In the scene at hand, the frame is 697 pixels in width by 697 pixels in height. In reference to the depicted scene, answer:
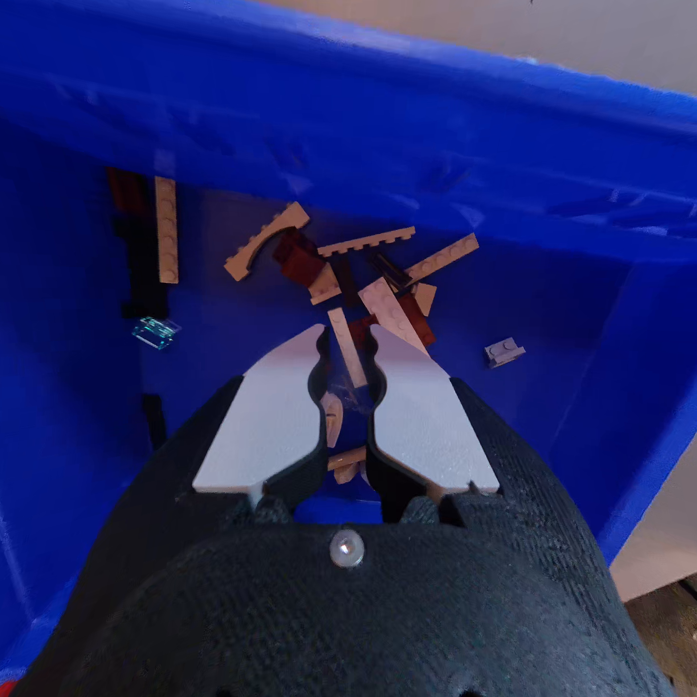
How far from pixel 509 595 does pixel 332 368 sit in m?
0.133

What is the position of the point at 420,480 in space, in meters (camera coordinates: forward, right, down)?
(0.065, 0.016, 0.029)

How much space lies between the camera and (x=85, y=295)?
127 millimetres

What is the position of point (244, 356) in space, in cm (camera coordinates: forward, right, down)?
(16.9, -6.0, 0.5)

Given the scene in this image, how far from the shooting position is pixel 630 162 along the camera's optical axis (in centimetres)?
6.4

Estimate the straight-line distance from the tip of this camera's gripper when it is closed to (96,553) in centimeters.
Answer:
11.2

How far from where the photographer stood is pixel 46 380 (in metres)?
0.117

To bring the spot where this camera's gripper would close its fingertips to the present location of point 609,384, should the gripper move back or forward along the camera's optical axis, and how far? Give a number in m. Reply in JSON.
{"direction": "forward", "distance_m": 0.020}

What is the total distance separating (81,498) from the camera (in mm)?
143

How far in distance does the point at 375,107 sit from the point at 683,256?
16.0 centimetres

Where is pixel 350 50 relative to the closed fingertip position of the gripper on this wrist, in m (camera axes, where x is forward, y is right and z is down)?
(-0.097, 0.001, -0.039)

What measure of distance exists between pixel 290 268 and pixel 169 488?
10.6 cm

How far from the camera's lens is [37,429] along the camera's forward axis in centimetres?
11.7

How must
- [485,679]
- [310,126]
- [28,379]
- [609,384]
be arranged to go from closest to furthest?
[485,679] < [310,126] < [28,379] < [609,384]

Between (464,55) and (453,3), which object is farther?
(453,3)

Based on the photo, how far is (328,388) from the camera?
168mm

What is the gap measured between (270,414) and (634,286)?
19.7 centimetres

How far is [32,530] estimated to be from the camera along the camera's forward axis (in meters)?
0.122

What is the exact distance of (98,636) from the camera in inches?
1.59

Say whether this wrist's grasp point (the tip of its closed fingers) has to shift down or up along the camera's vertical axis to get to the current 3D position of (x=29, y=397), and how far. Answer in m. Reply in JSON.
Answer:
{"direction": "down", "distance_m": 0.028}

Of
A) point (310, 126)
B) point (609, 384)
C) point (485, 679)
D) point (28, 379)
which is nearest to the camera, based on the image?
point (485, 679)

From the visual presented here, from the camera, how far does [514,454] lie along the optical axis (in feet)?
0.232

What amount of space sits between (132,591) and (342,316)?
129 millimetres

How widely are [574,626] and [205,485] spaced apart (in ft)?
0.222

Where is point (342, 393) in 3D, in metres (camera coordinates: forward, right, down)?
(0.177, -0.004, 0.027)

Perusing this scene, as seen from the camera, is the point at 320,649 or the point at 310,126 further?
the point at 310,126
